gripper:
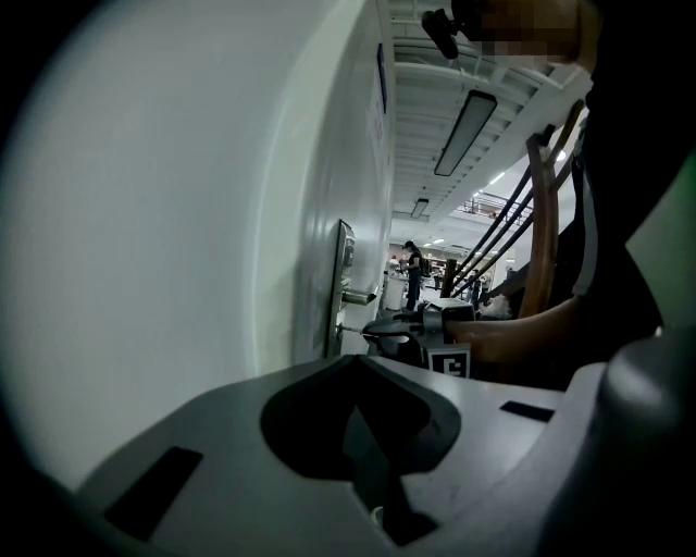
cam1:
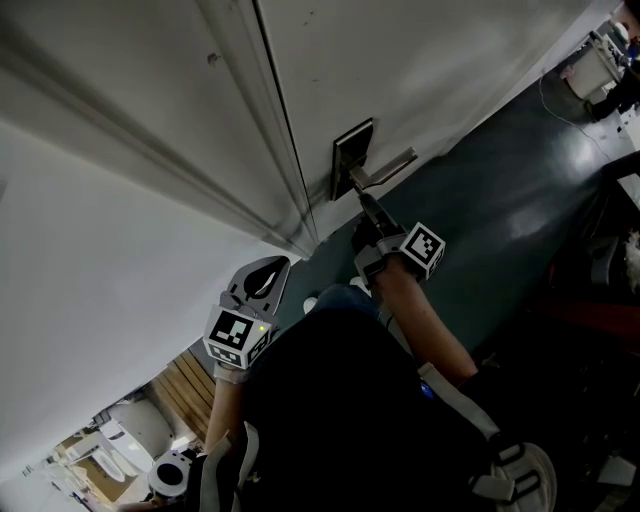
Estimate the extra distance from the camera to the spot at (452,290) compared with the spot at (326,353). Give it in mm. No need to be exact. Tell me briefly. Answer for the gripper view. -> Close to 2339mm.
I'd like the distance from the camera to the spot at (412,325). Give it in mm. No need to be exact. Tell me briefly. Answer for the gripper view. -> Roughly 251mm.
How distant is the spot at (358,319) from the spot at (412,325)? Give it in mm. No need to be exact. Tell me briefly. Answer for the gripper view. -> Around 380mm, point to point.
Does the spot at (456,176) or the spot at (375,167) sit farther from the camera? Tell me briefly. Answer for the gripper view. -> The spot at (456,176).
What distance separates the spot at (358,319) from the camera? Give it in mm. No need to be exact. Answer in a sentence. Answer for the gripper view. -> It's about 613mm away.
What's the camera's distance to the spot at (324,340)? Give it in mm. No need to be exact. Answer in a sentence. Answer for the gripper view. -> It's roughly 277mm from the lens.
